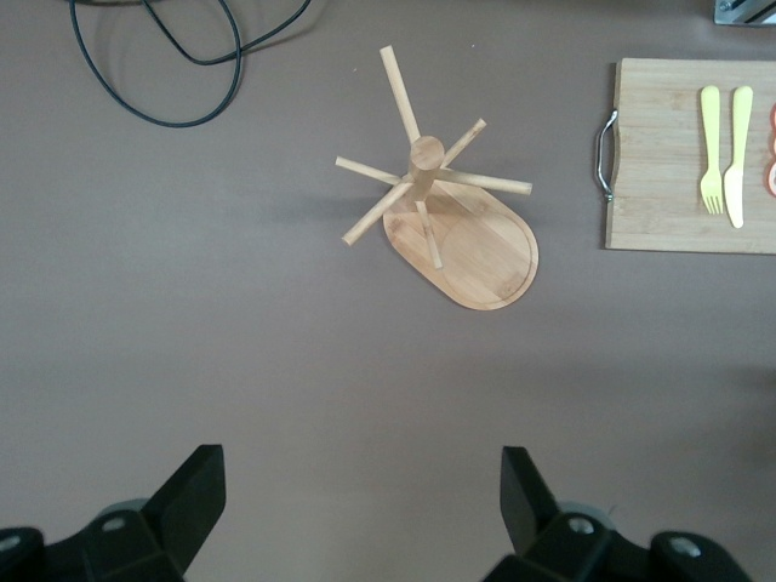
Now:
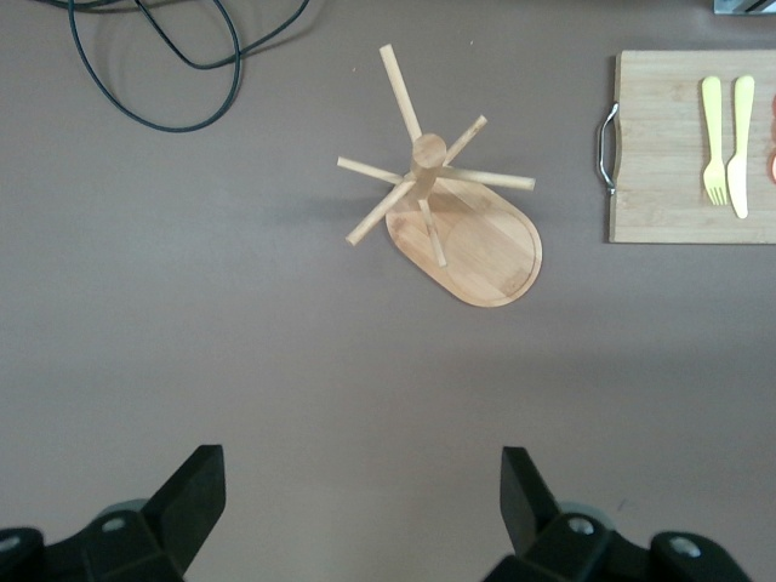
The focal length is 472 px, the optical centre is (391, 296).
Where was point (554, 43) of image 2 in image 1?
[555, 48]
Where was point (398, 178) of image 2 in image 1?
[396, 179]
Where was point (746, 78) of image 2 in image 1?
[745, 88]
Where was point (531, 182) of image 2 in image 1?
[529, 187]
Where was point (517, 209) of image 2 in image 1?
[514, 212]
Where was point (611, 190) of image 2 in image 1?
[609, 197]
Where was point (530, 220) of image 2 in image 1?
[527, 224]
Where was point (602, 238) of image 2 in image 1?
[598, 244]
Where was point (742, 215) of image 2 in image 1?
[738, 224]
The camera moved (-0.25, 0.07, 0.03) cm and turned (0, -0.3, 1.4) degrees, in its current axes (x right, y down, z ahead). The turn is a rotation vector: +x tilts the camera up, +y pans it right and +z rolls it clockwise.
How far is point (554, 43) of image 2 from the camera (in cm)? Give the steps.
Same point in image 1: (555, 48)
Lens distortion: small
Without the rotation = (555, 48) rotated by (0, 0.3, -1.4) degrees = (552, 44)
Shift in x = 552 − 554 = -2 px, too small to triangulate
Depth ≈ 59.9 cm
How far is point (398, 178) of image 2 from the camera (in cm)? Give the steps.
Same point in image 1: (396, 179)
Lens distortion: small
Without the rotation = (396, 179) rotated by (0, 0.3, -1.4) degrees = (396, 179)
Shift in x = 396 − 398 = -2 px, too small to triangulate
Depth ≈ 48.5 cm
